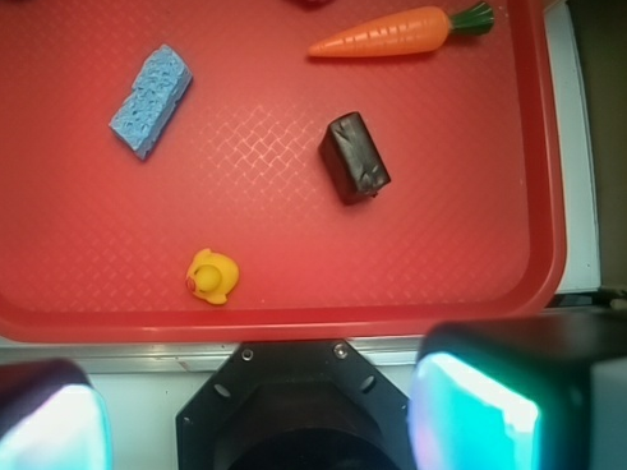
Relative to the camera, the spot at (215, 372) sits at a depth of twenty-six centimetres.
Taking depth into account, the spot at (360, 300) and the black box near (356, 157) are ten centimetres apart.
Looking at the black box near (356, 157) and the spot at (519, 272), the one further back is the spot at (519, 272).
Of the spot at (148, 70) and the spot at (455, 305), the one sitting further away is the spot at (455, 305).
From the lens, the spot at (360, 300) is about twenty-eight centimetres away.
Out of the spot at (568, 109) and the spot at (229, 316), the one further from the camera is the spot at (568, 109).
Taking depth into account, the spot at (229, 316) and the spot at (148, 70) are sixteen centimetres apart.
